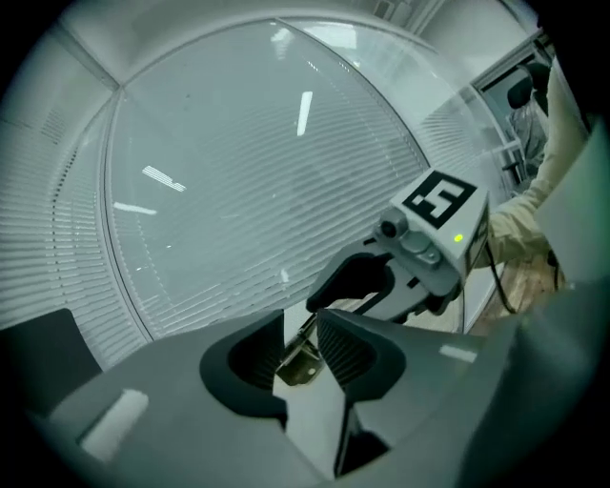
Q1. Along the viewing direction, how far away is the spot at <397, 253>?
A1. 116 millimetres.

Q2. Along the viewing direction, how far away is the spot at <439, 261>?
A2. 86 millimetres.

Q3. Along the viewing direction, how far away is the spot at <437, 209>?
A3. 86 millimetres.

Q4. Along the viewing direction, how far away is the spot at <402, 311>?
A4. 89 millimetres.

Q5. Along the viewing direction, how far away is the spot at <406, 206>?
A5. 106 millimetres.

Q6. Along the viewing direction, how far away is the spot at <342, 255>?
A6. 164 millimetres.

